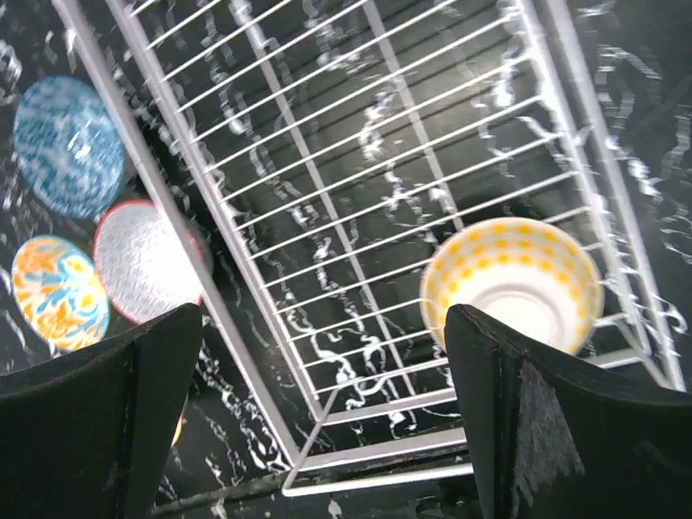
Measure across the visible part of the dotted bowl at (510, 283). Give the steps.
True size: about 11.6 cm
Edge pixels: (422, 279), (601, 288)
Size in pixels = sqrt((601 - 422)^2 + (288 - 279)^2) = 179 px
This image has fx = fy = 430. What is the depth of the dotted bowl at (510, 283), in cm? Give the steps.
Distance = focal length * true size / size in pixels = 430 * 11.6 / 179 = 27.9 cm
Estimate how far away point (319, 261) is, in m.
0.391
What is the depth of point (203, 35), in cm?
36.3
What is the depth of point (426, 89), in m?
0.327
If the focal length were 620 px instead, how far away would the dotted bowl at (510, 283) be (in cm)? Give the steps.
Distance = focal length * true size / size in pixels = 620 * 11.6 / 179 = 40.2 cm
